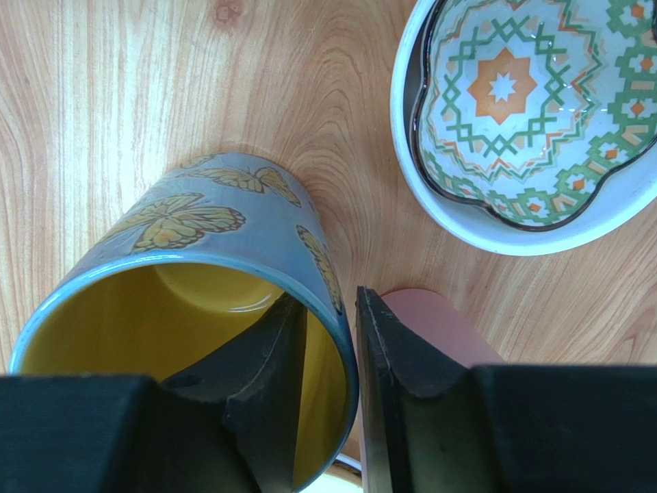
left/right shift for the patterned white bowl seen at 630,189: Right by 11.6 centimetres.
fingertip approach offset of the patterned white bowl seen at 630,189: 4.3 centimetres.
